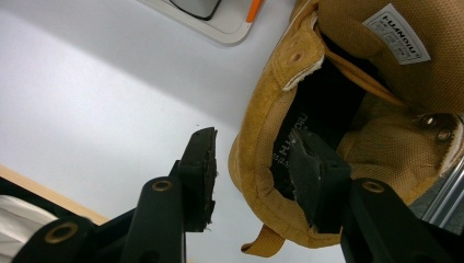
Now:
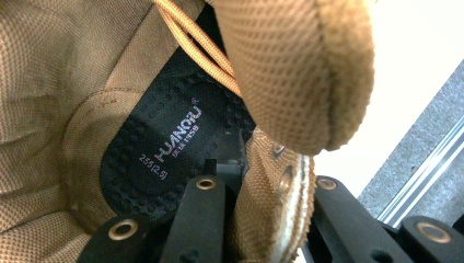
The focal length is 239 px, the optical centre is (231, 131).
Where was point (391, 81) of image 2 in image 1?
hidden
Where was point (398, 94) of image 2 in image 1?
hidden
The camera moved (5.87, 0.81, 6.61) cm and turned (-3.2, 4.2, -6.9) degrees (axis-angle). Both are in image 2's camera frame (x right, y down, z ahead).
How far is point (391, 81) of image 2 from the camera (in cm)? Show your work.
In image 1: hidden, so can't triangulate
Estimated depth ≈ 19.9 cm
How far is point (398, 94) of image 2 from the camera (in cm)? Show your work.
In image 1: hidden, so can't triangulate
Estimated depth ≈ 20.2 cm
